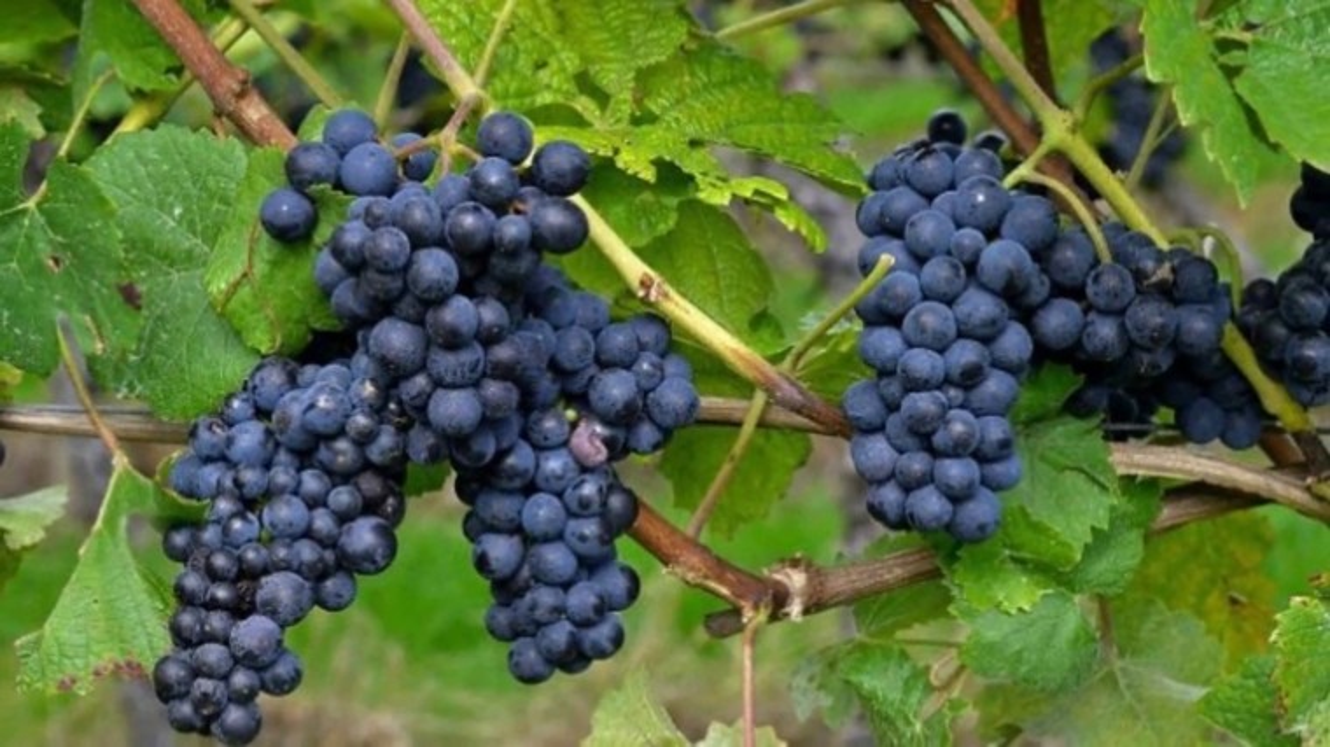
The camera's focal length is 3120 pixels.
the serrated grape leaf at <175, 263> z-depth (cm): 82
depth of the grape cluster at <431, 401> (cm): 75
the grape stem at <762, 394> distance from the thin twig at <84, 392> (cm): 19
